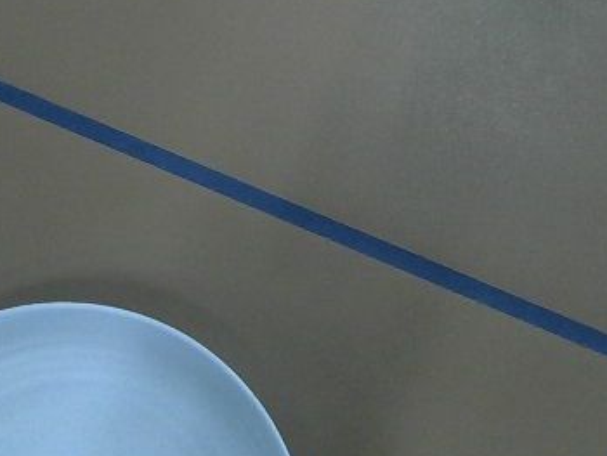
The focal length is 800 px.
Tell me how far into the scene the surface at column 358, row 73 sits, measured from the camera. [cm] The surface at column 358, row 73 sits about 41.5 cm away.
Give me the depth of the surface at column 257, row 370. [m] The depth is 0.393 m.
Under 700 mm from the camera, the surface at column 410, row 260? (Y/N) Y
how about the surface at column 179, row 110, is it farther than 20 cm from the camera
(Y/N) Y
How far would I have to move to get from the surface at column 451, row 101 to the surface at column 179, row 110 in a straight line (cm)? Approximately 14.1 cm.
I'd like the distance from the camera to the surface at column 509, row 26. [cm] That's 41.4 cm.
